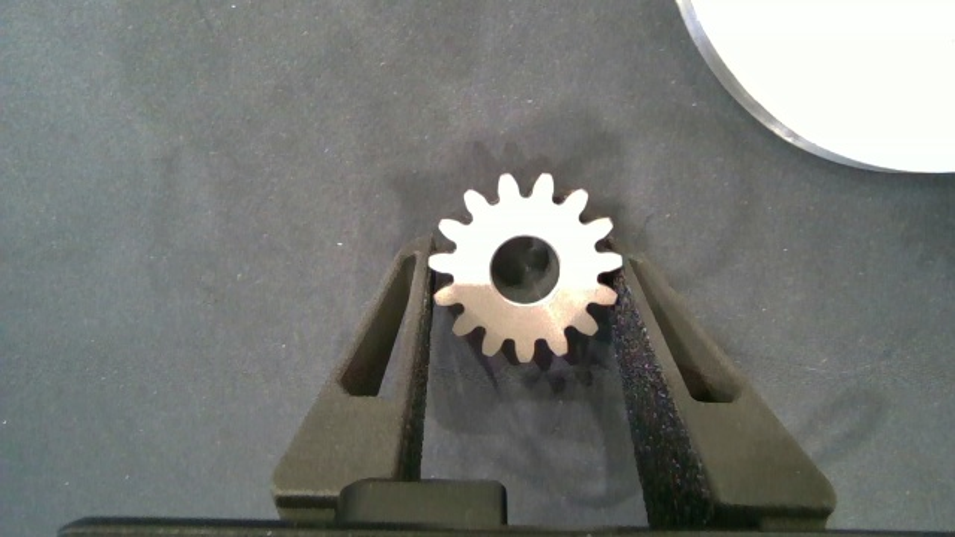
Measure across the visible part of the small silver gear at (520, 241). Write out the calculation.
Physical span: about 3.8 cm
Opposite edges: (507, 174), (540, 338)
Span in pixels = sqrt((540 - 507)^2 + (338 - 174)^2) = 167 px
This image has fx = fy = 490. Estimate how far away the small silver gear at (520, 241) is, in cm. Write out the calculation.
Distance from the camera = focal length * physical span / span in pixels = 490 * 3.8 / 167 = 11.1 cm
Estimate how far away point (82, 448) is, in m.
0.14
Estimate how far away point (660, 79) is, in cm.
12.3
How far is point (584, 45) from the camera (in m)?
0.12
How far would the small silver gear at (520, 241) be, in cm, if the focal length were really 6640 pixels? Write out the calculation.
Distance from the camera = focal length * physical span / span in pixels = 6640 * 3.8 / 167 = 151.1 cm
